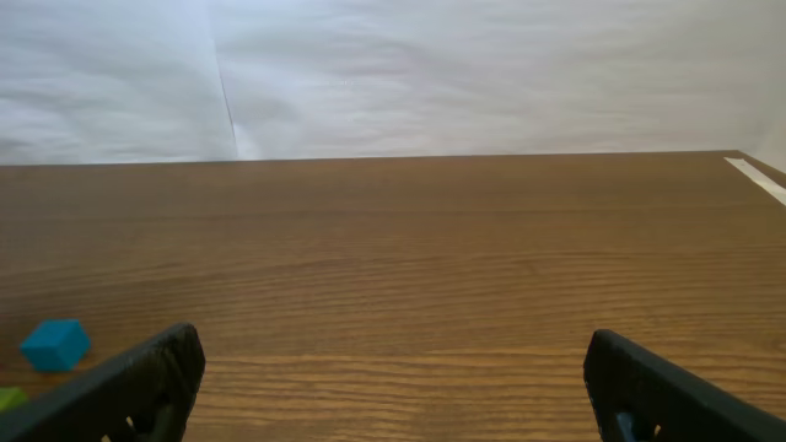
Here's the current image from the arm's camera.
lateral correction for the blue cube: Left
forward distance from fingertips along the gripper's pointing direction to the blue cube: 0.137 metres
